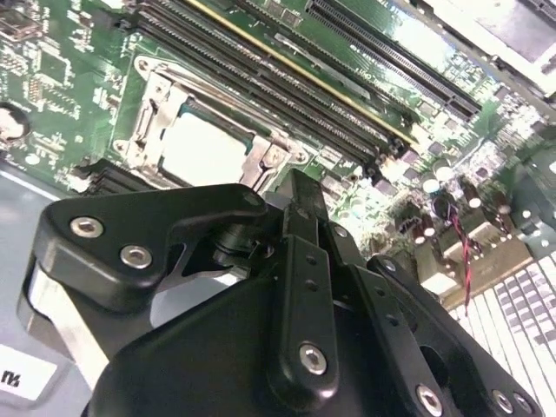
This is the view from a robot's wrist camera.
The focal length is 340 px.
Check whether the distance from the camera to point <469, 28> exceeds 200 mm.
Options: Yes | No
Answer: No
For this image, determine the depth of point <552, 277>.
Options: 291 mm | 157 mm
Answer: 157 mm
So how far away from us is point <439, 305> in this picture?
Options: 216 mm | 875 mm | 435 mm | 107 mm
Answer: 107 mm
